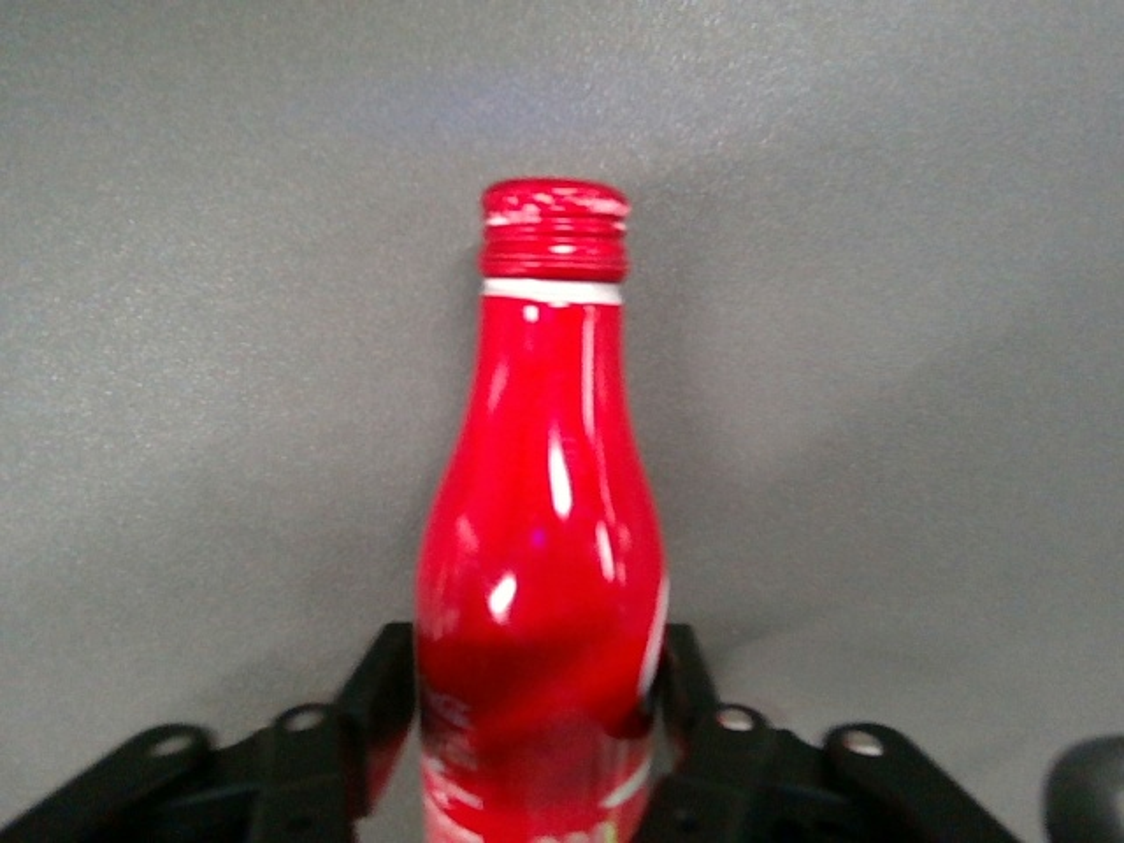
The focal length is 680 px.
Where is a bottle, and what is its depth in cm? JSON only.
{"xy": [540, 571], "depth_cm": 11.9}
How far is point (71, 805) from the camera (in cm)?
8.7
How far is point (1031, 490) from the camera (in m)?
0.170
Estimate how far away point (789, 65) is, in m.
0.149
